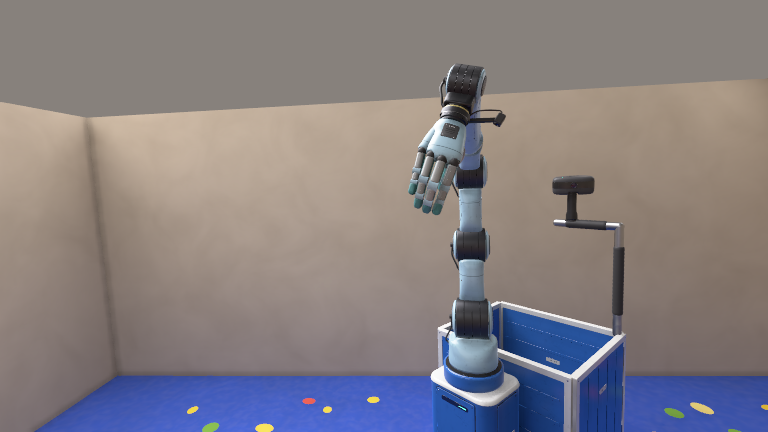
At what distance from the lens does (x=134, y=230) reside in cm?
249.7

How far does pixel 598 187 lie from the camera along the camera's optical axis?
2.244m

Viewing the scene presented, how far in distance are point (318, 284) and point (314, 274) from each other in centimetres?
7.2

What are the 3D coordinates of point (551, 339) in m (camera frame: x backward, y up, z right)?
(-1.651, -0.555, 0.752)

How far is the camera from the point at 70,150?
2315 mm

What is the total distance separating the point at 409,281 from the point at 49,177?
2253mm

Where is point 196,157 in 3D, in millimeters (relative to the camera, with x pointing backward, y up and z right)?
(-2412, 384, -1230)

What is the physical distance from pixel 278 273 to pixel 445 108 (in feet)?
6.429

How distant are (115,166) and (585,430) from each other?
294.7cm

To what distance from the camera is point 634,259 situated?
2.272 meters

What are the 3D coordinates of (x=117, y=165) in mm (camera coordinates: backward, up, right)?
(-2458, 338, -1782)

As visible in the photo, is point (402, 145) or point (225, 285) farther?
point (225, 285)

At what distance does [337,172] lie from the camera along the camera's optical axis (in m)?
2.353

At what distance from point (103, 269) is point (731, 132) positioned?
13.384 feet

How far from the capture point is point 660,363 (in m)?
2.326

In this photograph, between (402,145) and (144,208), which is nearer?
(402,145)

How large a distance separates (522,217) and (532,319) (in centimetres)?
77.2

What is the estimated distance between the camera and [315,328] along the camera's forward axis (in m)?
2.474

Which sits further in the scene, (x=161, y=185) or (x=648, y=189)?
(x=161, y=185)

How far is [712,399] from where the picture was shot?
207.8cm

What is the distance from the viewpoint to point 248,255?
2.455 metres
